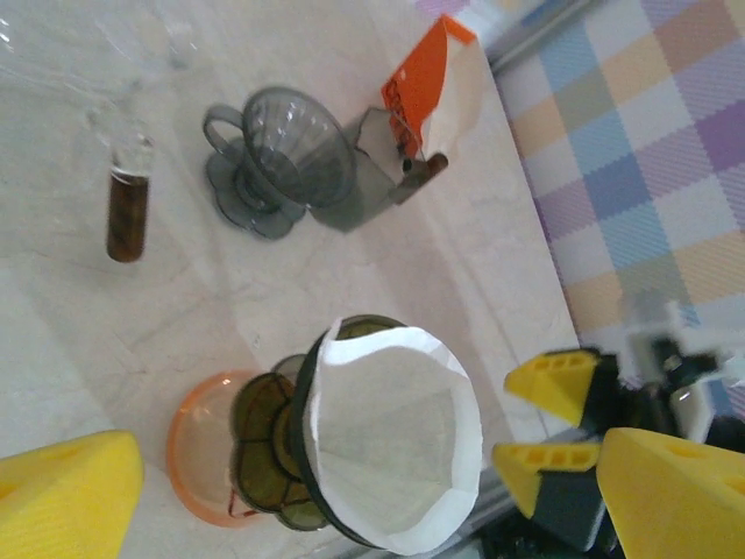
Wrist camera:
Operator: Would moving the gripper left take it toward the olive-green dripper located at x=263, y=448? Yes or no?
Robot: Yes
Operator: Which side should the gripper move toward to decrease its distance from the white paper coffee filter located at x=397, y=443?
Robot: Right
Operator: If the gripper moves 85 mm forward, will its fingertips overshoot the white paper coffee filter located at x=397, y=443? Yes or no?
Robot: No
